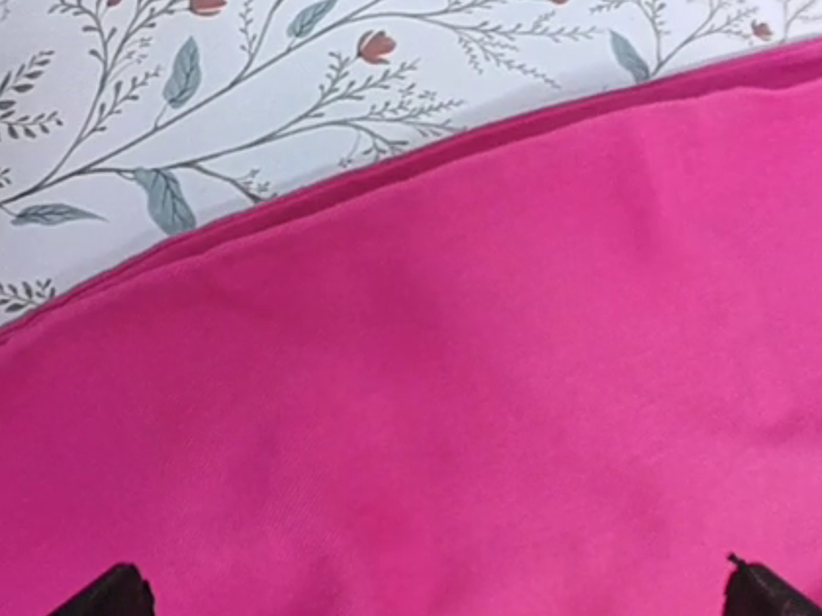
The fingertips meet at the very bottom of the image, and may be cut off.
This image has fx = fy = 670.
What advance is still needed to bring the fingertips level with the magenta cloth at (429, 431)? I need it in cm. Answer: 10.4
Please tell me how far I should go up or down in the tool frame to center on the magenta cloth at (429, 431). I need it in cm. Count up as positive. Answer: -4.9
